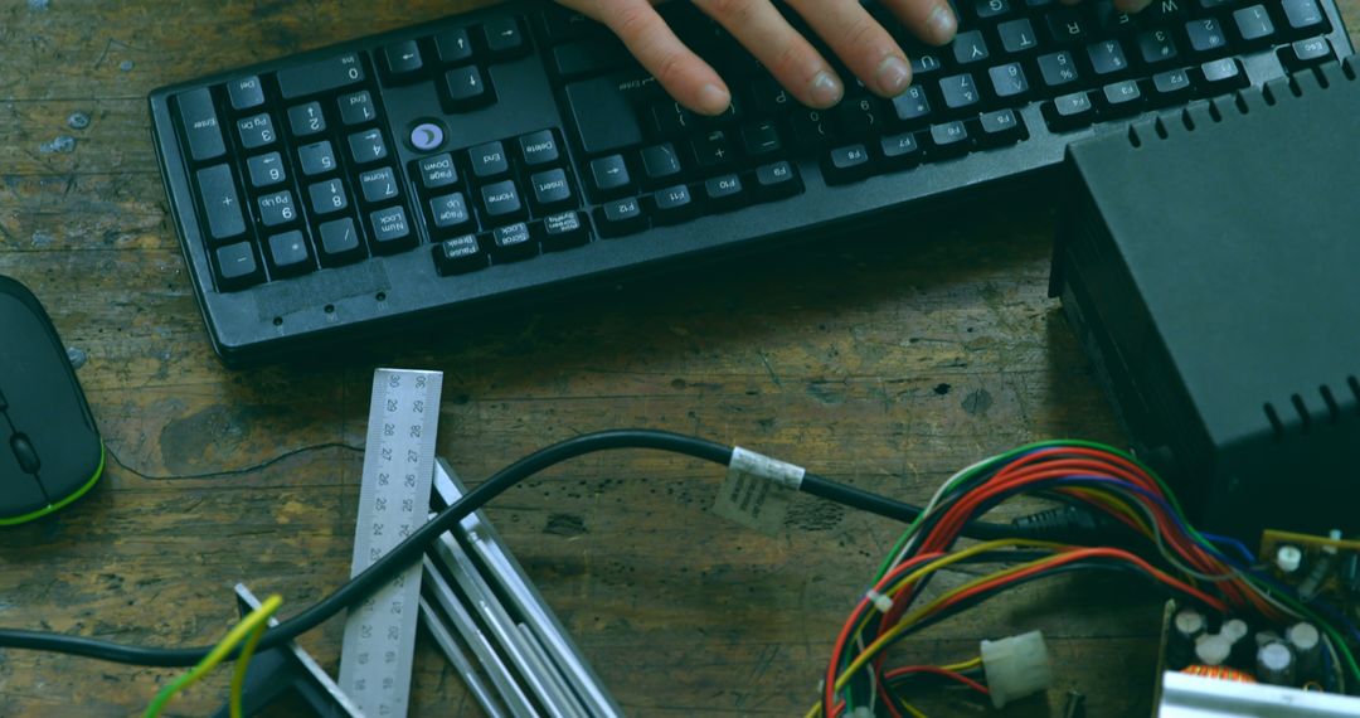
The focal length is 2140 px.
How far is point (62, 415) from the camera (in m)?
0.83
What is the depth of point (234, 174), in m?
0.85
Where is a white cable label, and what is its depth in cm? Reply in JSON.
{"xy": [758, 491], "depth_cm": 80.2}
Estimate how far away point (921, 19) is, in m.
0.87
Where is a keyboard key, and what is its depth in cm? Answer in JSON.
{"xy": [320, 76], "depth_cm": 86.5}
